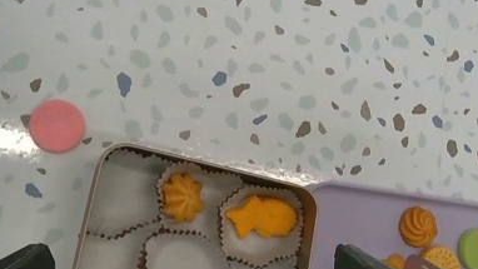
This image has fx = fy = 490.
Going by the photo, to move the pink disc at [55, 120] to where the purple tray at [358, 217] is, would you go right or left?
right
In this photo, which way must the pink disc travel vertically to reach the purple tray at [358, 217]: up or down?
down
